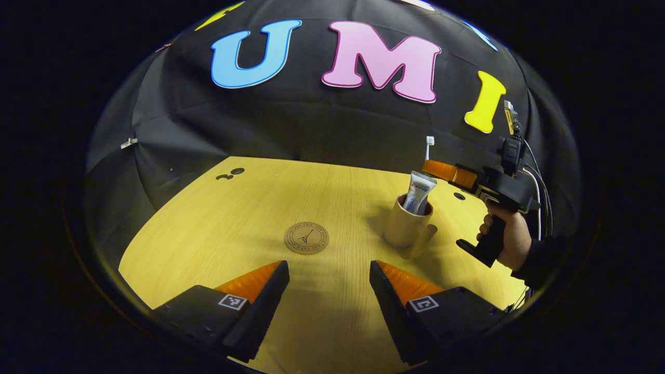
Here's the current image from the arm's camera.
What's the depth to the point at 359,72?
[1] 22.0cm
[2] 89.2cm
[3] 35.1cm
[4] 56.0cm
3
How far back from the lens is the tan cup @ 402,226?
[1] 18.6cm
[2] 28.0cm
2
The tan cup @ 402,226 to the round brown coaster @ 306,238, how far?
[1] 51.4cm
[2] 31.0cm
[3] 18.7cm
3
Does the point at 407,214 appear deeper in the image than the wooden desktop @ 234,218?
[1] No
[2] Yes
1
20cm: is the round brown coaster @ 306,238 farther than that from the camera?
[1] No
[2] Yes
2
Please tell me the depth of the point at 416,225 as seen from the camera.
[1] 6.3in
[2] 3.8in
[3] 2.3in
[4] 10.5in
4
